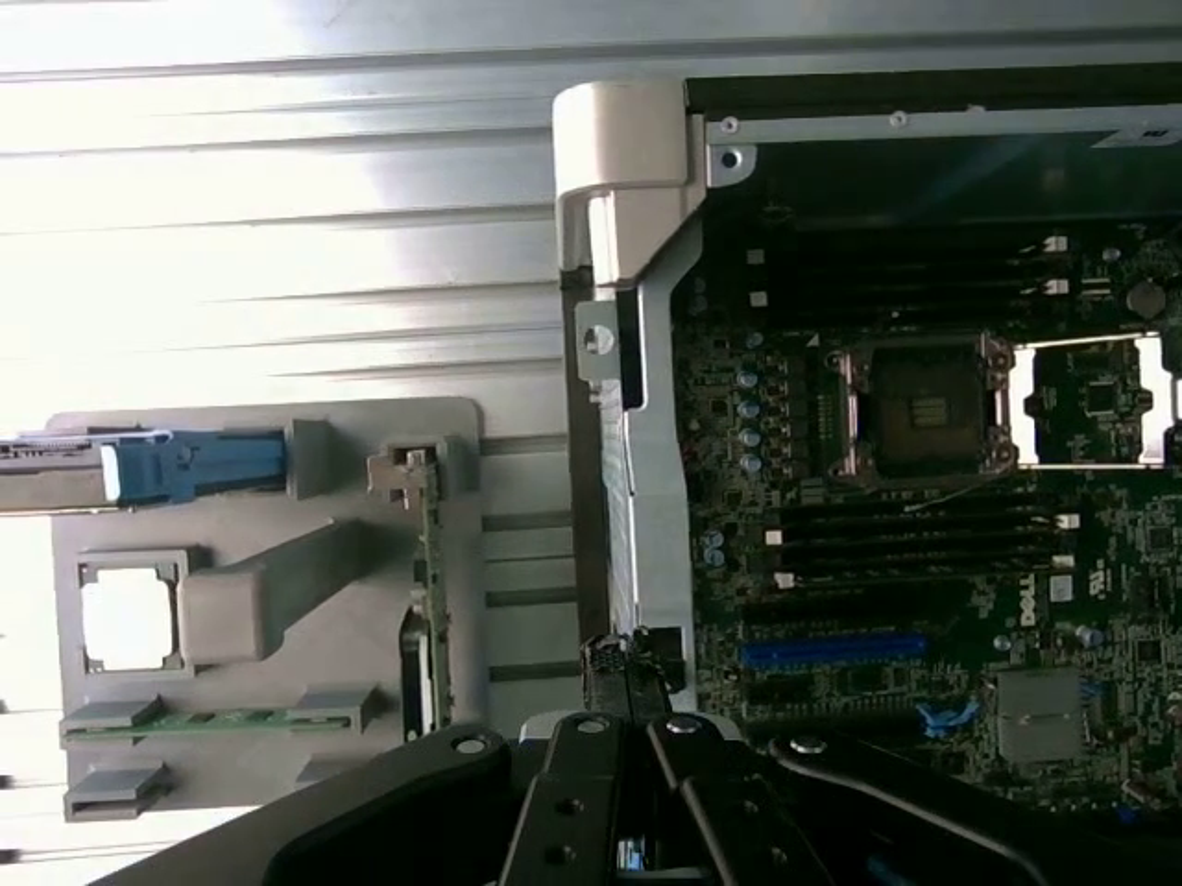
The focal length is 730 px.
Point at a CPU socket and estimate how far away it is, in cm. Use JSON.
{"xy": [926, 405], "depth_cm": 36.2}
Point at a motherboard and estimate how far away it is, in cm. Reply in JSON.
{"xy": [929, 442], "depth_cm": 36.2}
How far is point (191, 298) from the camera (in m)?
0.371
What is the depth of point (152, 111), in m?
0.367
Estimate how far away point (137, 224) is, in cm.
36.9
